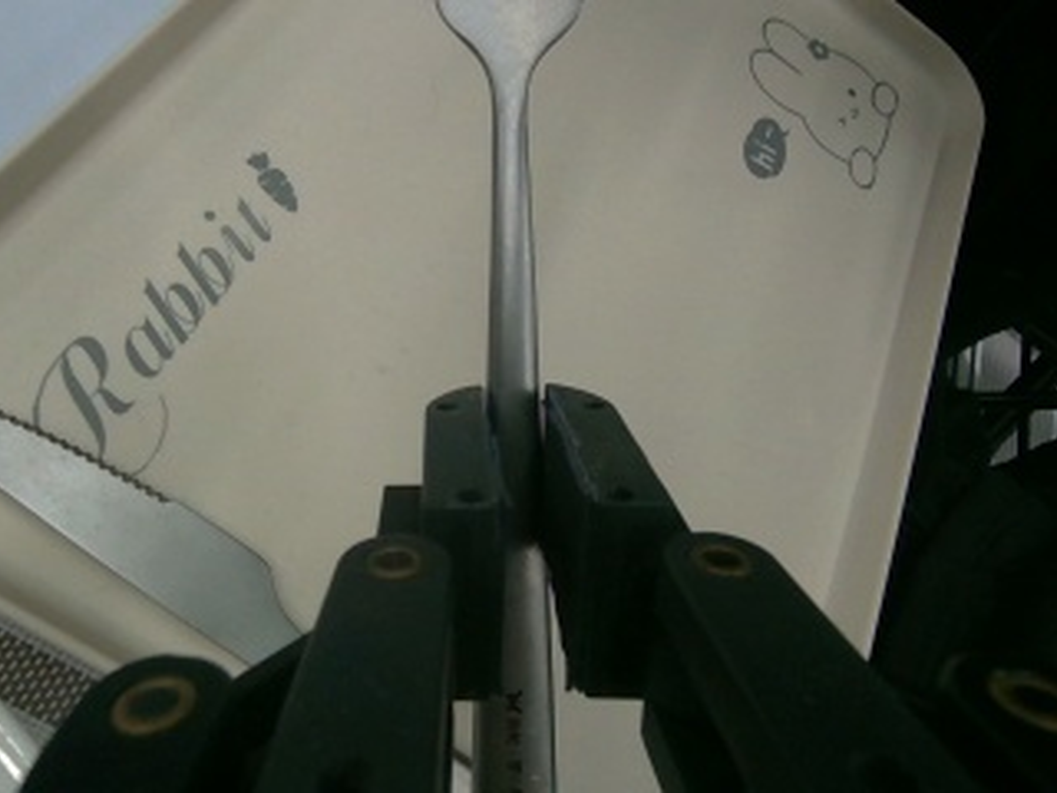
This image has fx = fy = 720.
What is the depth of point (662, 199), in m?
0.26
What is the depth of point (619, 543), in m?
0.07
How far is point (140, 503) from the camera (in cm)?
16.8
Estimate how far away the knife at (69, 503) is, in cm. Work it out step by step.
Physical span ≈ 1.6 cm
Edge pixels: (54, 527), (97, 464)
Span in the image = √((97 − 54)² + (527 − 464)²) = 76 px
Depth = focal length × physical span / span in the image = 720 × 1.6 / 76 = 15.2 cm
